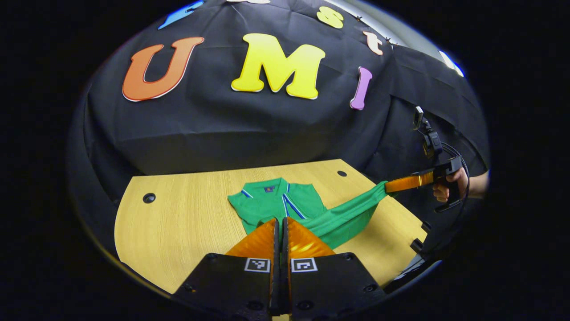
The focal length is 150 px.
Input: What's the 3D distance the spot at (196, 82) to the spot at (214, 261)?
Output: Estimated: 50.6 centimeters.
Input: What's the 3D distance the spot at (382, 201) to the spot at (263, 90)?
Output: Estimated: 69.1 centimeters.
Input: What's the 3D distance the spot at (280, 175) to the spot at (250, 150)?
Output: Estimated: 16.5 centimeters.
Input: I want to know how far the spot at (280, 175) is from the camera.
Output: I'd say 57.0 centimeters.
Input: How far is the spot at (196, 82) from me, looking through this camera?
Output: Maybe 32.0 centimeters.
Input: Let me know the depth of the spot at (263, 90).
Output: It's about 43.4 centimeters away.
